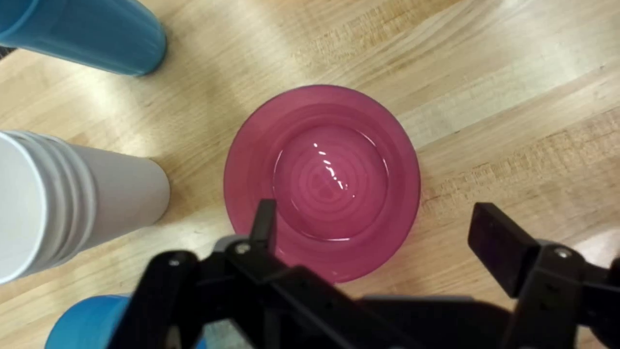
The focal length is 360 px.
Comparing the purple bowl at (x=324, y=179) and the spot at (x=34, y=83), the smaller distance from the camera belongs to the purple bowl at (x=324, y=179).
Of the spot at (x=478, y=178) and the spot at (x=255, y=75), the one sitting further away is the spot at (x=255, y=75).
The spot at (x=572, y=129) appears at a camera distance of 0.220 meters.
